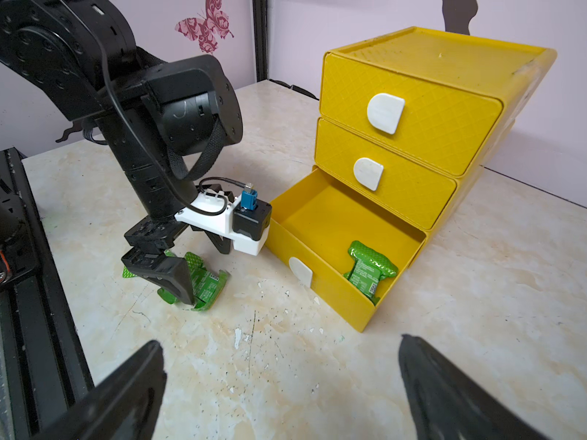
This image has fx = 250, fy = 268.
### Is the drawer at x=413, y=191 less than 12cm away from the gripper tips or not?
A. No
B. Yes
A. No

